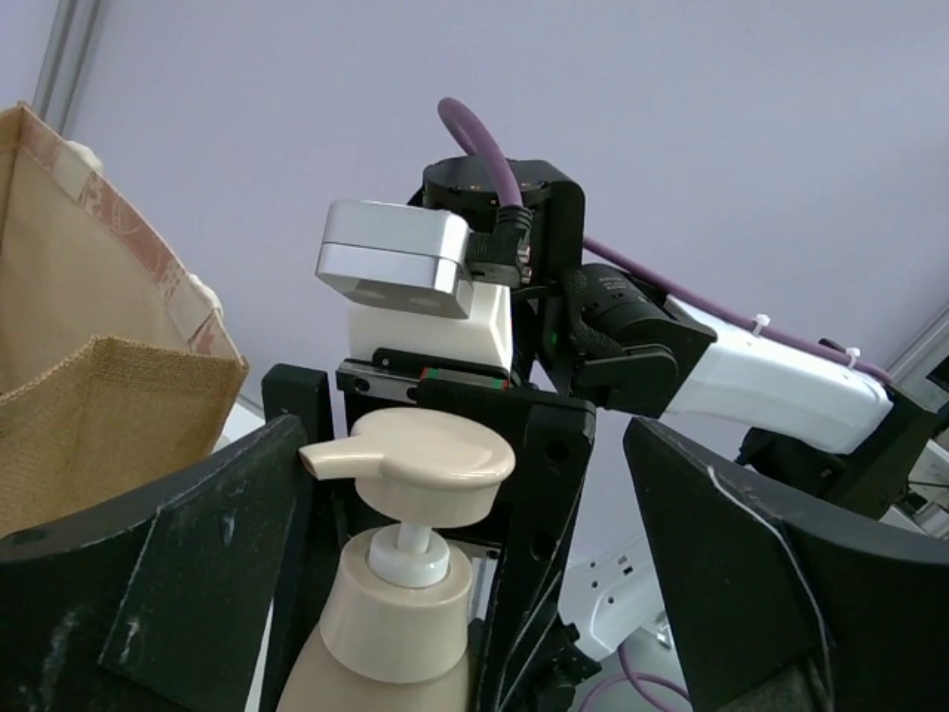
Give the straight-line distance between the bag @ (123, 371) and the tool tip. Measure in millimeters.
215 mm

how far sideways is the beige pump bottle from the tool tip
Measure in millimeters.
left by 21 mm

